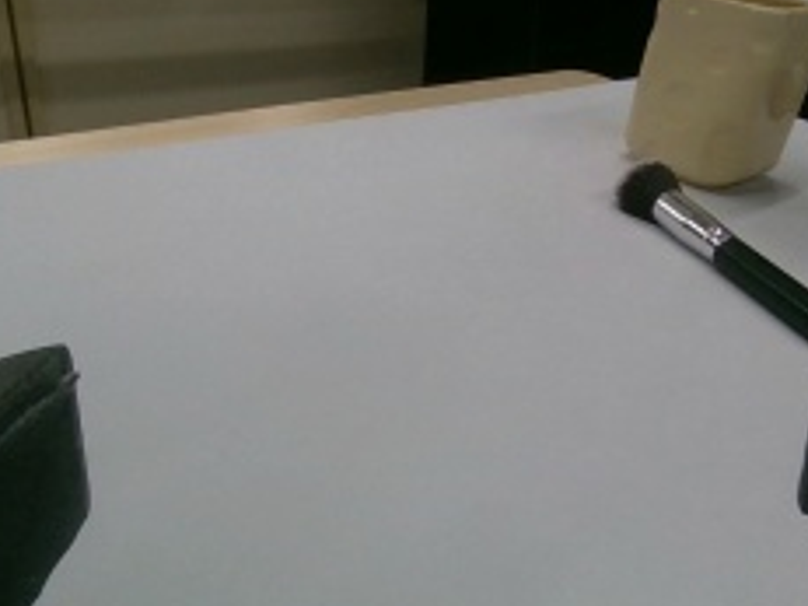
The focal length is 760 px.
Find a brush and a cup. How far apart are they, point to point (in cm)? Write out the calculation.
Brush: at (652, 201), depth ≈ 41.9 cm
Cup: at (736, 47), depth ≈ 42.8 cm
Offset in the image plane ≈ 10.3 cm
Depth offset = 42.8 − 41.9 = 0.9 cm
Straight-line distance = √(offset in the image plane² + depth offset²) = √(10.3² + 0.9²) = 10.3 cm
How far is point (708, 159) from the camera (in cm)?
46.3
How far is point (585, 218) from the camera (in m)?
0.423
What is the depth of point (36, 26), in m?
1.400
